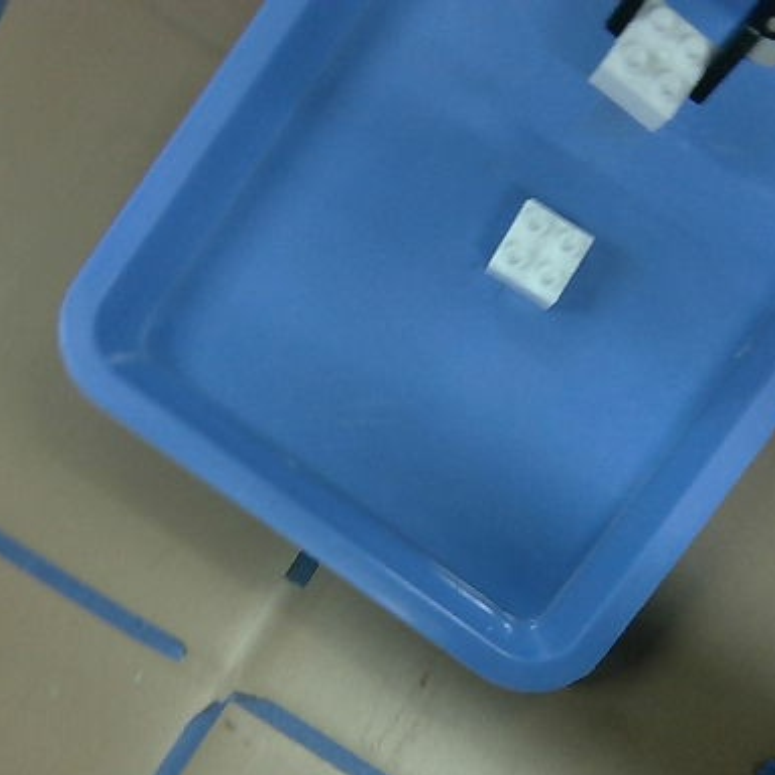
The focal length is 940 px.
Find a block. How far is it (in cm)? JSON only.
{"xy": [543, 247], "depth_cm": 38.8}
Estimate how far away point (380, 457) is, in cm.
41.5
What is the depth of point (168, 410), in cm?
38.4
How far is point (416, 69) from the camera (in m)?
0.401
